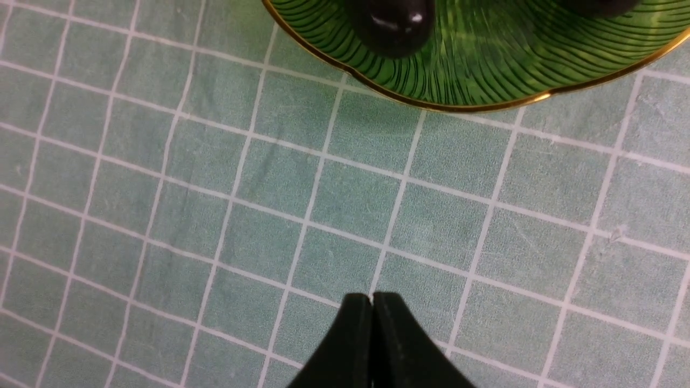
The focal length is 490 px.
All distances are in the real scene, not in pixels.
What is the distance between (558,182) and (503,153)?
31 millimetres

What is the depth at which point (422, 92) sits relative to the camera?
245 mm

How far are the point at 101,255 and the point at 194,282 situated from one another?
69 millimetres

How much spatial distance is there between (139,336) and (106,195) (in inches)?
3.64

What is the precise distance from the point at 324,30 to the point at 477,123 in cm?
9.5

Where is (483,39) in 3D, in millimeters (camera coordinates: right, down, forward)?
(67, -87, 260)

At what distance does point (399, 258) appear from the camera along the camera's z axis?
0.272 metres

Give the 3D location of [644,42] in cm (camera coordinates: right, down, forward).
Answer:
(12.8, -7.1, 21.7)

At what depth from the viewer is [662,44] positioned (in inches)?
8.18

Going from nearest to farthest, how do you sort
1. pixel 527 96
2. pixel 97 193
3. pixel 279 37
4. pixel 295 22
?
pixel 527 96 < pixel 295 22 < pixel 279 37 < pixel 97 193

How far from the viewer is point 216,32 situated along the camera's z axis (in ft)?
0.978

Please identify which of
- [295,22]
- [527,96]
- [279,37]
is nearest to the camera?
[527,96]

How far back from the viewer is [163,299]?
30.7 centimetres

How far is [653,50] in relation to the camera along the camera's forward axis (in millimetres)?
209

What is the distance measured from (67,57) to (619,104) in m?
0.332

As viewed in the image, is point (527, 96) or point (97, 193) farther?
point (97, 193)

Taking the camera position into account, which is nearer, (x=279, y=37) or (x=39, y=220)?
(x=279, y=37)

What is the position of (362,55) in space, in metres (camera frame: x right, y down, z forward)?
(0.004, -0.077, 0.254)

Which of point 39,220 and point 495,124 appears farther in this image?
point 39,220

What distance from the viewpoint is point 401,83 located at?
248 mm

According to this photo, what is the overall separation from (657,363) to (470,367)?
9.0 cm

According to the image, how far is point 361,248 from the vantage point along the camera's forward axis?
0.277 m

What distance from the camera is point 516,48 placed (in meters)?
0.252
